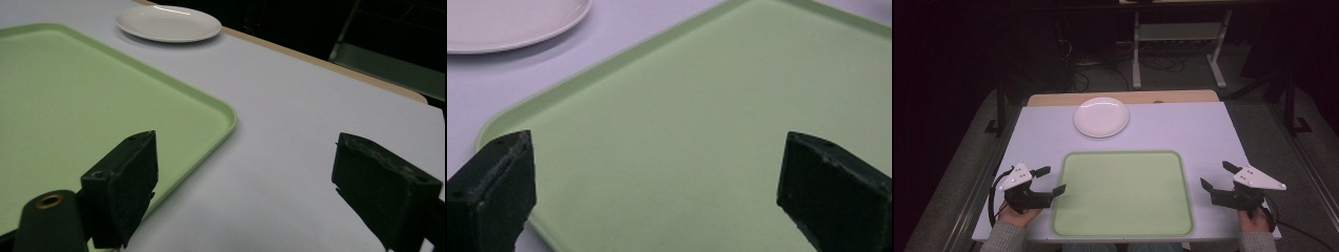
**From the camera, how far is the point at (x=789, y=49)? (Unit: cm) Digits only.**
33.9

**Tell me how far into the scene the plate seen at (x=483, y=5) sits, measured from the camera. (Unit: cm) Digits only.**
34.1

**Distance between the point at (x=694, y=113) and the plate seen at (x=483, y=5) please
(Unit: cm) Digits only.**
25.9

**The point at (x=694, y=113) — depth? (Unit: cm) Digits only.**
25.5

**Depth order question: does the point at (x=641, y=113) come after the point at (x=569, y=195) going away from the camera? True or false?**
true

